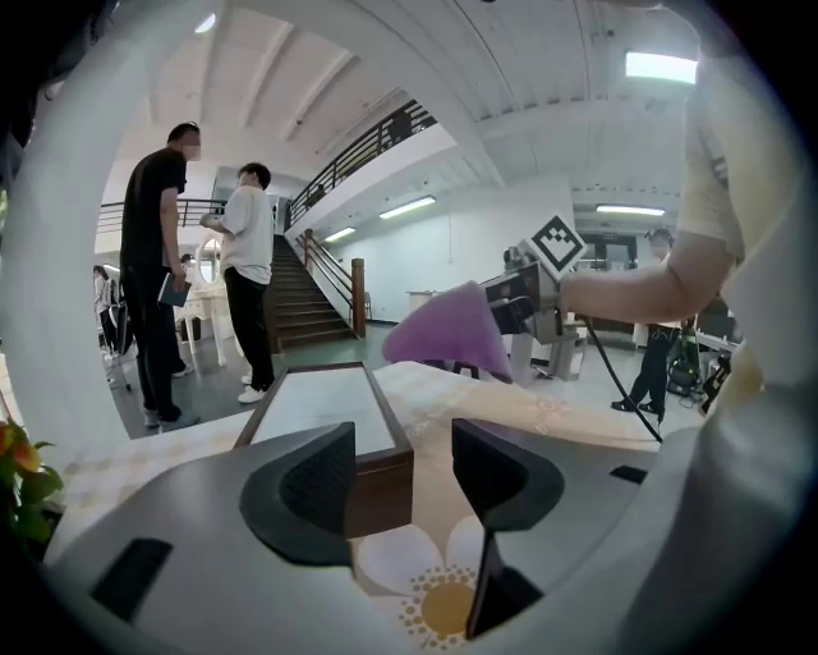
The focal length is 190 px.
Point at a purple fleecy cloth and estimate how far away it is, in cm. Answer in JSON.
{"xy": [455, 326], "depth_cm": 23.6}
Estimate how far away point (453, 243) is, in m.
3.13
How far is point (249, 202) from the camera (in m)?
0.85
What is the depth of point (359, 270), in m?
2.89
